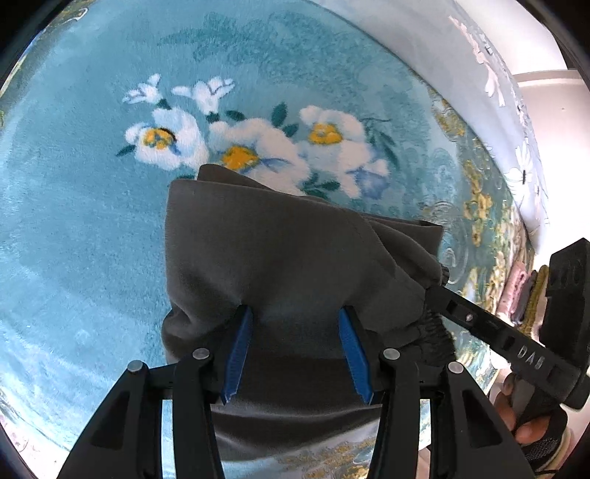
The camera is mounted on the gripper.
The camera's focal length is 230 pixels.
Between the point at (338, 171) and the point at (132, 195), what's the distance in centimeters? Reply in plain English.
=> I'd say 17.1 cm.
Between the point at (219, 227) and the point at (231, 286), what's the distance in centimeters? Reply in plain English.
=> I'd say 3.2 cm.
Between the point at (282, 189) and the point at (389, 91), what's the distance in centimeters? Reply in plain English.
=> I'd say 18.0 cm.
what depth is the point at (132, 195) at
Answer in centimeters. Reply in plain English.
=> Its depth is about 13.8 cm.
Please report the distance between the lens and the point at (282, 189). Answer in centimeters. Reply in plain English.
=> The point at (282, 189) sits about 17.1 cm away.
